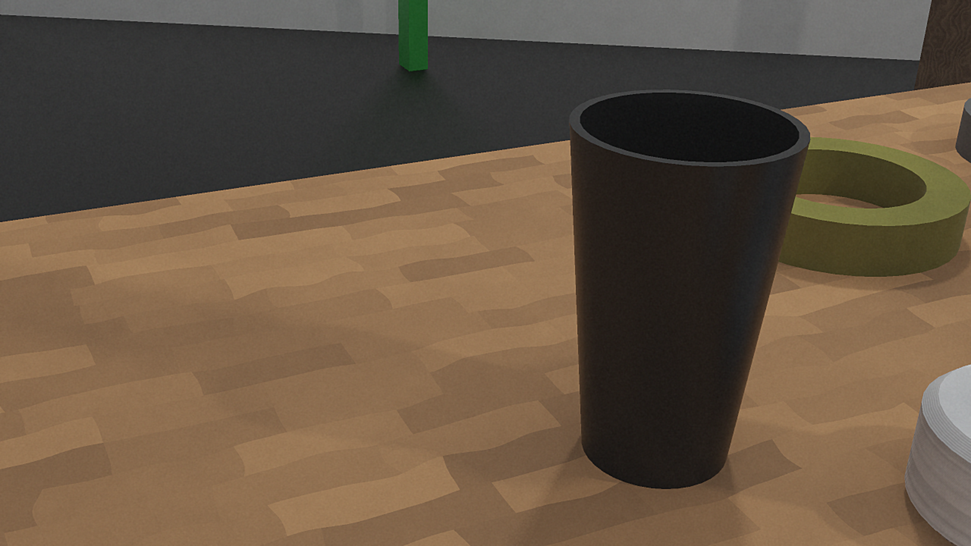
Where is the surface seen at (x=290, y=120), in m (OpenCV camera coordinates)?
(-0.512, -0.402, 2.925)

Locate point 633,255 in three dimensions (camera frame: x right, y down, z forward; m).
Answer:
(0.041, -0.005, 0.304)

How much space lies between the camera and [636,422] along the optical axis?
33.1cm

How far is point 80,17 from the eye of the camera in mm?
3863

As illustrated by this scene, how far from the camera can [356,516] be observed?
1.071ft

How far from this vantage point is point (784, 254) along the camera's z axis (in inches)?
19.22

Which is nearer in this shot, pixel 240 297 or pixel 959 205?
pixel 240 297

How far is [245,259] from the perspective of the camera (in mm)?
481

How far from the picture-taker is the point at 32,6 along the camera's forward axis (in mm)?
3864

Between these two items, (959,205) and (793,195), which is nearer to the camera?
(793,195)

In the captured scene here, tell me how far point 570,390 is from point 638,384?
0.229 feet

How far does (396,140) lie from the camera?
279.9cm

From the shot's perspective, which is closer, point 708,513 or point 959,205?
point 708,513

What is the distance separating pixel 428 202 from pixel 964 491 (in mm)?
301

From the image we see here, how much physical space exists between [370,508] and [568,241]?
20.8 centimetres

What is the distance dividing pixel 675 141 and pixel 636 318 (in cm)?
6.6

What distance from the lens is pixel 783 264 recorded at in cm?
48.9

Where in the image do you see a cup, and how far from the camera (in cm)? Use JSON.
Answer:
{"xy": [674, 271], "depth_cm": 30.2}
